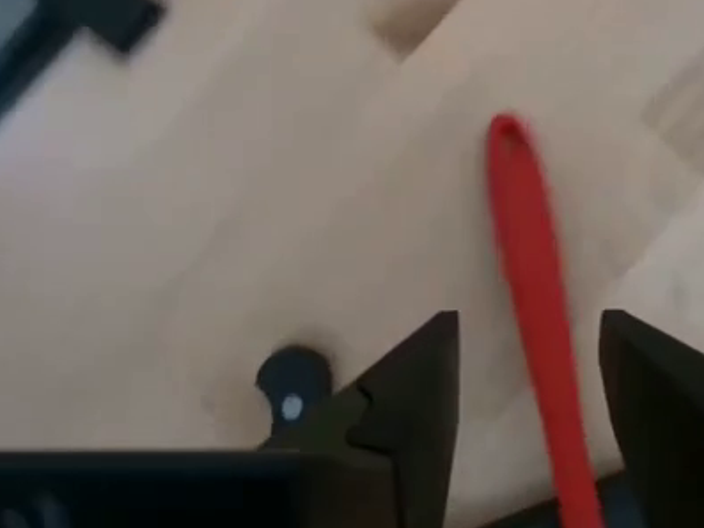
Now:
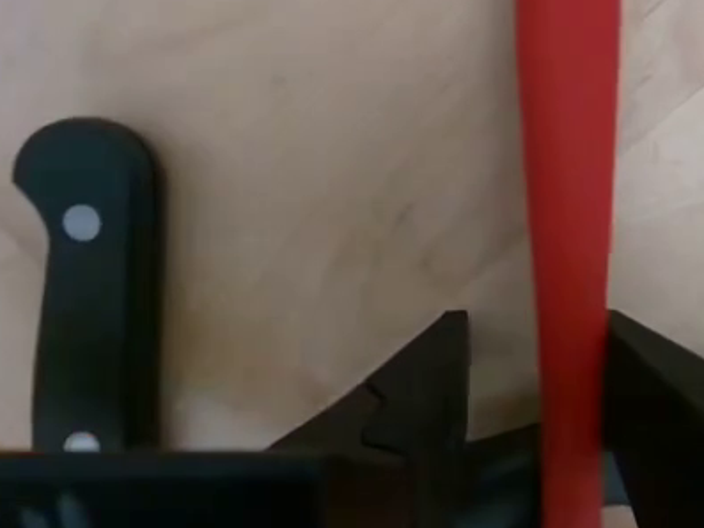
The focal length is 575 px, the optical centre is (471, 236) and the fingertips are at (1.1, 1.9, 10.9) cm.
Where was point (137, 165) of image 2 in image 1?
[320, 370]
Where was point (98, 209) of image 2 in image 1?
[301, 397]
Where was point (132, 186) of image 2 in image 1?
[318, 382]
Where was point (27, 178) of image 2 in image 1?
[263, 381]
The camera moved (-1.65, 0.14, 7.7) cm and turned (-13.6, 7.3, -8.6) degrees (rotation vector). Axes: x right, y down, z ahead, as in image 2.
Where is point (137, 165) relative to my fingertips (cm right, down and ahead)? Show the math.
Match in image 1: (320, 370)
Lens distortion: small
Without the rotation = (320, 370) rotated by (13.6, -7.3, 8.6) degrees = (234, 204)
Parallax in x = 234 - 137 = 97 px
Pixels from centre = 234 - 471 = -237 px
Depth = (focal length * move right - pixels from centre * move ahead) / parallax = (575 * (-1.65) - (-237) * 7.7) / 97 = (-948.75 - (-1824.9)) / 97 = 876.15 / 97 = 9.0 cm
Right of the camera = (x - centre x) * depth / focal length = (137 - 471) * 9.0 / 575 = -5.2 cm
Down from the camera = (y - centre y) * depth / focal length = (165 - 236) * 9.0 / 575 = -1.1 cm
Offset = (right, down, depth) - fingertips = (-5.2, -1.1, 9.0) - (1.1, 1.9, 10.9) = (-6.3, -3.0, -1.9) cm
Would closing now pinch that exact spot? no
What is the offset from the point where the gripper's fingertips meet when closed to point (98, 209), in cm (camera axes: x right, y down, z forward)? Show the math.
Match in image 1: (301, 397)
Lens distortion: small
Without the rotation = (301, 397) rotated by (13.6, -7.3, 8.6) degrees = (212, 228)
Parallax in x = 212 - 98 = 114 px
Pixels from centre = 212 - 471 = -259 px
Depth = (focal length * move right - pixels from centre * move ahead) / parallax = (575 * (-1.65) - (-259) * 7.7) / 114 = (-948.75 - (-1994.3)) / 114 = 1045.55 / 114 = 9.2 cm
Right of the camera = (x - centre x) * depth / focal length = (98 - 471) * 9.2 / 575 = -6.0 cm
Down from the camera = (y - centre y) * depth / focal length = (209 - 236) * 9.2 / 575 = -0.4 cm
Offset = (right, down, depth) - fingertips = (-6.0, -0.4, 9.2) - (1.1, 1.9, 10.9) = (-7.1, -2.3, -1.7) cm
Would closing now pinch that exact spot? no
